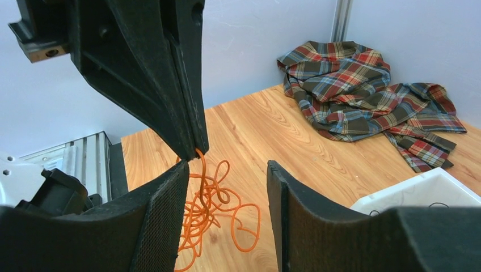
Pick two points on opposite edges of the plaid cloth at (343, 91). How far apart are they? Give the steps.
Real span ≈ 43.3 cm
Edges: (278, 66), (446, 131)
Span in pixels = √((446 − 278)² + (131 − 66)²) = 180 px
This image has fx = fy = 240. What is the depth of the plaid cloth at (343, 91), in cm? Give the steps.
Distance = focal length × real span ÷ span in pixels = 240 × 43.3 ÷ 180 = 57.7 cm
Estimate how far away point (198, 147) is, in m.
0.143
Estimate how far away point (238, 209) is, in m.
0.421
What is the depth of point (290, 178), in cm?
11.3
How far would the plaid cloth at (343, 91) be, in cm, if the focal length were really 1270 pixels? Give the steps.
Distance = focal length × real span ÷ span in pixels = 1270 × 43.3 ÷ 180 = 305.5 cm
